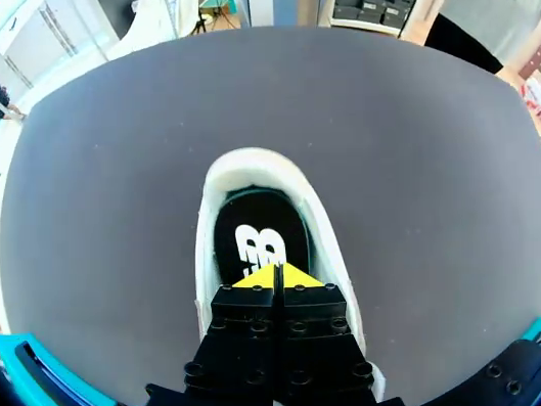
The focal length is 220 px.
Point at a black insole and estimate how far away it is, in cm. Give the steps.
Position in the image: (259, 226)
Edges: (214, 240), (304, 225)
Span in the image = sqrt((304 - 214)^2 + (240 - 225)^2) = 91 px
Actual span: about 5.3 cm
Distance from the camera = focal length * actual span / span in the image = 220 * 5.3 / 91 = 12.8 cm
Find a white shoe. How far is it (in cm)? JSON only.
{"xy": [243, 168], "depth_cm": 10.1}
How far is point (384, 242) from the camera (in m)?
0.198
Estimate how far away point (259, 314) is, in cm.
7.1
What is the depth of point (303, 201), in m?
0.114
